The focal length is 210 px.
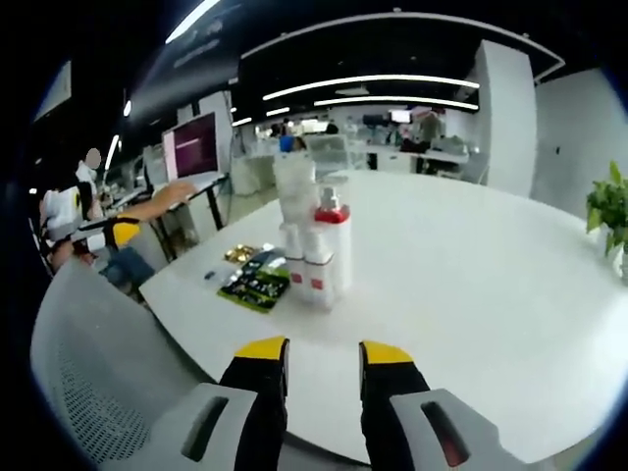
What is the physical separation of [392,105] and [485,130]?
2.701 metres

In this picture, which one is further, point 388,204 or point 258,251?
point 388,204

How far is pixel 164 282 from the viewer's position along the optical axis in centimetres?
34.6

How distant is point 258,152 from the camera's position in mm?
2996

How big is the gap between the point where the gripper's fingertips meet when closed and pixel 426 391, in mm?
76

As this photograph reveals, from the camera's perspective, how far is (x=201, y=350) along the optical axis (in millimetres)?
214

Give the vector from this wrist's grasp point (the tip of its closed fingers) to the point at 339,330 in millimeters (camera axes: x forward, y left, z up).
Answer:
(119, -4, -51)

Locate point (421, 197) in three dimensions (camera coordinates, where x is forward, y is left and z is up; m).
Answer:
(0.677, -0.339, 0.170)

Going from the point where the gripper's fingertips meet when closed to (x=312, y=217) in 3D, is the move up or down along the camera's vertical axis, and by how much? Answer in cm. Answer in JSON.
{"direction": "up", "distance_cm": 9.1}

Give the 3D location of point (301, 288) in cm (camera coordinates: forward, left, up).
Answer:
(26.6, 3.3, -5.7)

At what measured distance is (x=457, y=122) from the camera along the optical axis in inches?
136.14

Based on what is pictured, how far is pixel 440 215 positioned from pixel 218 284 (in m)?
0.583

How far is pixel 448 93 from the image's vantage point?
3187mm

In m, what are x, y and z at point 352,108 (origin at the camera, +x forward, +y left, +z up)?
(4.220, -0.628, 3.313)

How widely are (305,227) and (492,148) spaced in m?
2.905

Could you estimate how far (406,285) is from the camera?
307 millimetres

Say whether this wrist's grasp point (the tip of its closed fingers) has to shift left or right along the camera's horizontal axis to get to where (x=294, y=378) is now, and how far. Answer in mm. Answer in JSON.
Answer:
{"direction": "left", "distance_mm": 46}

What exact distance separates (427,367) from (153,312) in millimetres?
439

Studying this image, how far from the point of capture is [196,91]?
43.2 cm

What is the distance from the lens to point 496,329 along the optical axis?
0.200 m

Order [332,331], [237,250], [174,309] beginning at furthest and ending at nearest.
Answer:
1. [237,250]
2. [174,309]
3. [332,331]

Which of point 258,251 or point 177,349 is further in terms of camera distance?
point 258,251

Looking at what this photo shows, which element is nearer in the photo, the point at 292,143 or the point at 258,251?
the point at 258,251

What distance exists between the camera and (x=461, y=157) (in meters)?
2.319

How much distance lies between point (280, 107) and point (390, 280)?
17.273 ft

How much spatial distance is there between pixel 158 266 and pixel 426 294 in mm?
1971

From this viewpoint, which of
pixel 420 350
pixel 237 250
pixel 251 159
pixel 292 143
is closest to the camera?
pixel 420 350
